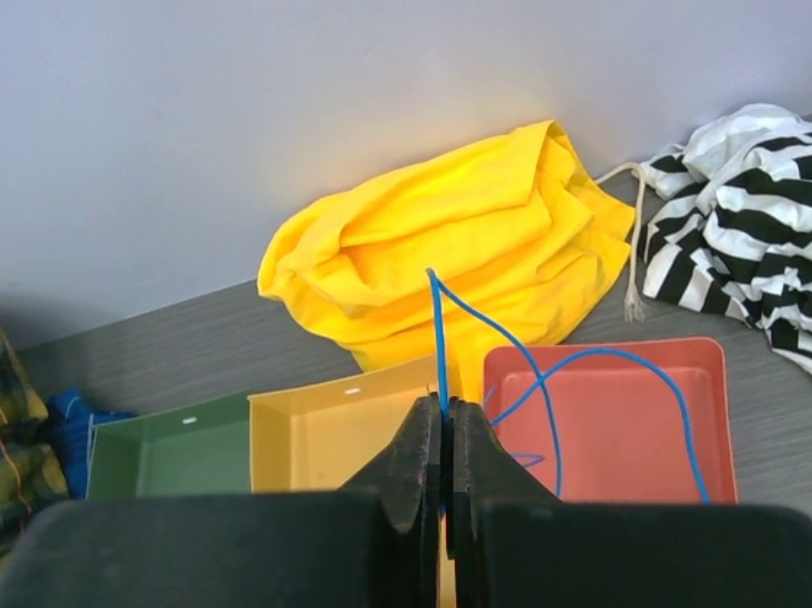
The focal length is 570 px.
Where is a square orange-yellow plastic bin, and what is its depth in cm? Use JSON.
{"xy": [317, 434], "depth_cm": 54.3}
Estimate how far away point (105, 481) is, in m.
0.55
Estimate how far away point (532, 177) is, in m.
0.44
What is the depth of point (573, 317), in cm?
50.3
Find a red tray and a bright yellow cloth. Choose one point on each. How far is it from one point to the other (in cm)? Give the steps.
Red tray: at (620, 424), depth ~ 47.0 cm
Bright yellow cloth: at (504, 214), depth ~ 45.3 cm
Difference in the image plane ~ 19.6 cm
Depth difference = 47.0 - 45.3 = 1.7 cm
Distance = sqrt(difference in the image plane**2 + depth difference**2) = sqrt(19.6**2 + 1.7**2) = 19.7 cm
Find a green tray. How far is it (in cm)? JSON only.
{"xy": [188, 450], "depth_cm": 58.8}
